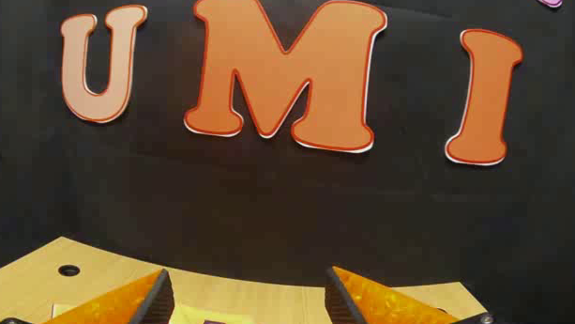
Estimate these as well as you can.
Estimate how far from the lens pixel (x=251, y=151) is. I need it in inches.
21.9 inches.
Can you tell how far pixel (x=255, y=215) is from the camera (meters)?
0.601 meters.
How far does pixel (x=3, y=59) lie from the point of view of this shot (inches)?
19.8 inches.
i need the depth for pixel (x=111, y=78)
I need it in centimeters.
54.3 centimeters.
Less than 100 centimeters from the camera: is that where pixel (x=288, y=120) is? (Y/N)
Y.
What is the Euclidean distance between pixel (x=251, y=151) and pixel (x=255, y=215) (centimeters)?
15.2 centimeters.
